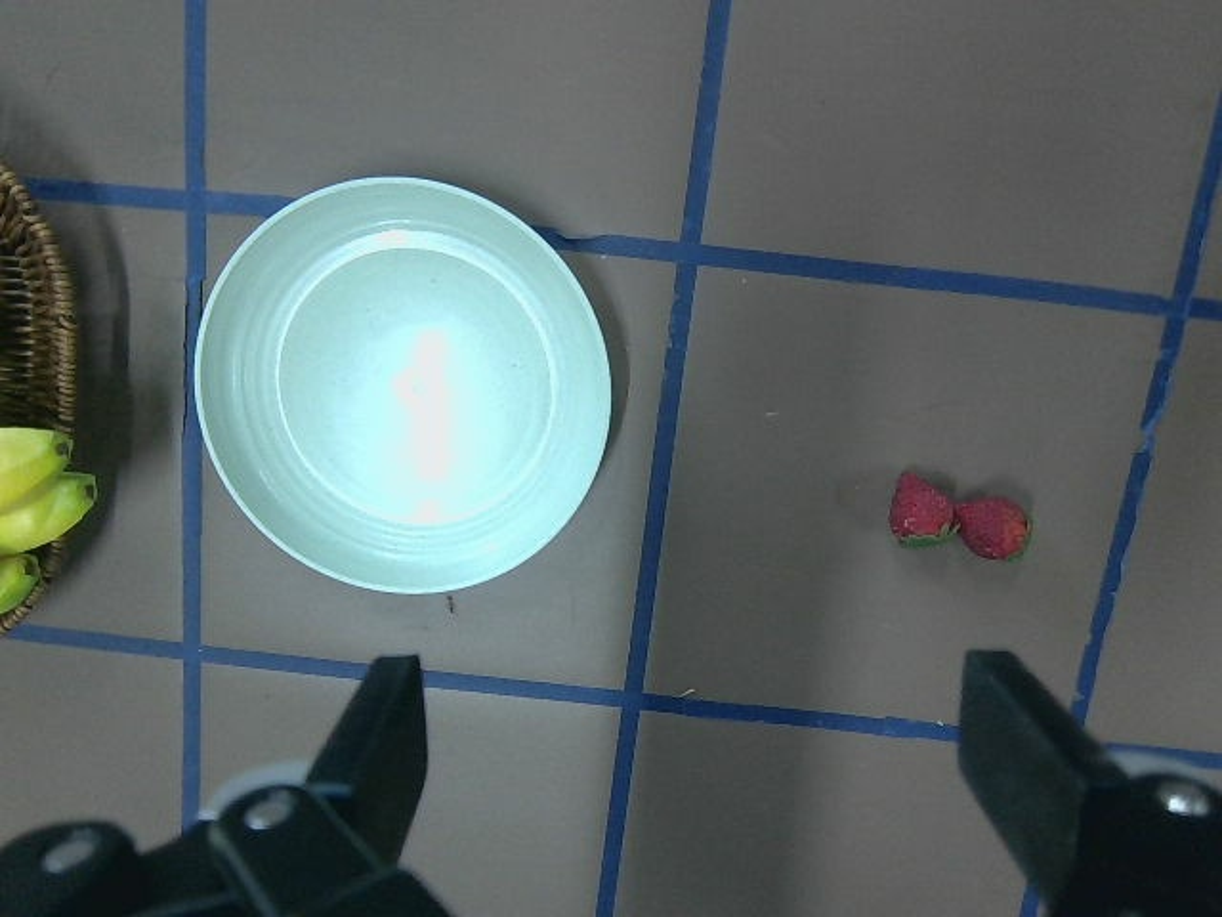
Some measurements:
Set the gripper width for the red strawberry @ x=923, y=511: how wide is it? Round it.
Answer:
roughly 3 centimetres
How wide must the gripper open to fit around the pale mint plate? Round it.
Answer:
roughly 20 centimetres
